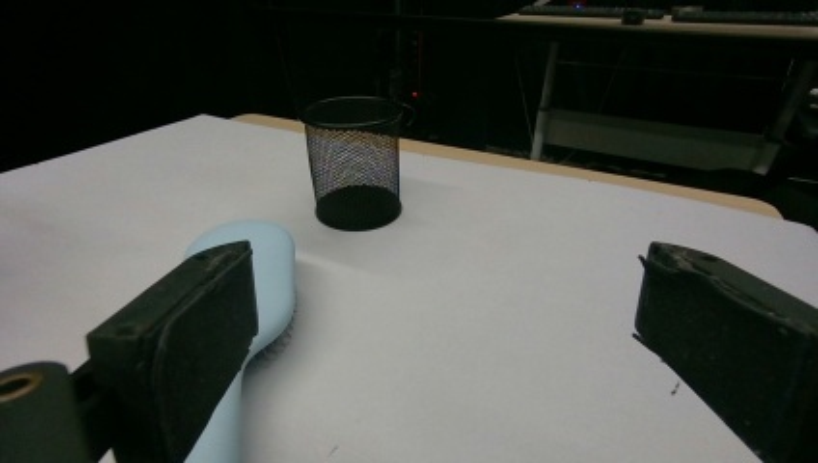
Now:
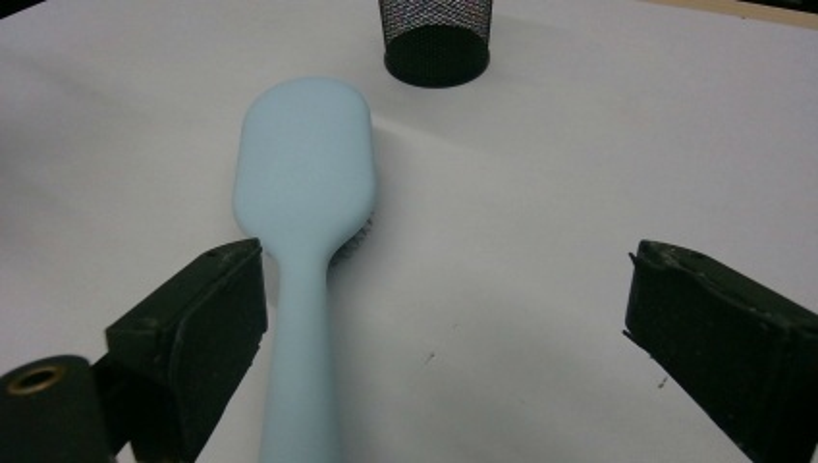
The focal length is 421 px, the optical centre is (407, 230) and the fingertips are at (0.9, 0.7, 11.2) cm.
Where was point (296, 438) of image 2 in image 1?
out of view
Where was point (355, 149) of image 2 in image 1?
[278, 272]
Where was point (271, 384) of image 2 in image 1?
out of view
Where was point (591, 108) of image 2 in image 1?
[481, 243]
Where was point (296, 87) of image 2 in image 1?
[233, 226]
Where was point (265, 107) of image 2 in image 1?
[205, 240]
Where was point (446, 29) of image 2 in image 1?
[367, 188]
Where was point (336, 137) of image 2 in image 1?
[262, 263]
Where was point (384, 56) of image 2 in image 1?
[315, 209]
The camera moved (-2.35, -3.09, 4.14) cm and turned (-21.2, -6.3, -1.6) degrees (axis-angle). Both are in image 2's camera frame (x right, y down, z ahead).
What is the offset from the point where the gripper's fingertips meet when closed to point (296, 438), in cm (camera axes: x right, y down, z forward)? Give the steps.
Match in image 1: out of view, so can't triangulate
Depth ≈ 14.1 cm
Right of the camera = (x − centre x) × depth ÷ focal length = (296 − 407) × 14.1 ÷ 421 = -3.7 cm
Down from the camera = (y − centre y) × depth ÷ focal length = (438 − 230) × 14.1 ÷ 421 = 7.0 cm
Offset = (right, down, depth) − fingertips = (-3.7, 7.0, 14.1) − (0.9, 0.7, 11.2) = (-4.6, 6.3, 2.9) cm
Would the fingertips close on that exact spot? no
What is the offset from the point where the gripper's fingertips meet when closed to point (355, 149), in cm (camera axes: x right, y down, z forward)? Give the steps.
Match in image 1: (278, 272)
Lens distortion: small
With the camera's turn undone = (278, 272) rotated by (21.2, 6.3, 1.6) degrees = (325, 111)
Parallax in y = 111 − 149 = -38 px
Pixels from centre = 111 − 230 = -119 px
Depth = (focal length × move down − pixels from centre × move ahead) ÷ parallax = (421 × (-3.09) − (-119) × 4.14) ÷ (-38) = (-1300.89 − (-492.66)) ÷ (-38) = -808.23 ÷ (-38) = 21.3 cm
Right of the camera = (x − centre x) × depth ÷ focal length = (355 − 407) × 21.3 ÷ 421 = -2.6 cm
Down from the camera = (y − centre y) × depth ÷ focal length = (149 − 230) × 21.3 ÷ 421 = -4.1 cm
Offset = (right, down, depth) − fingertips = (-2.6, -4.1, 21.3) − (0.9, 0.7, 11.2) = (-3.5, -4.8, 10.1) cm
Would the fingertips close on that exact spot? no
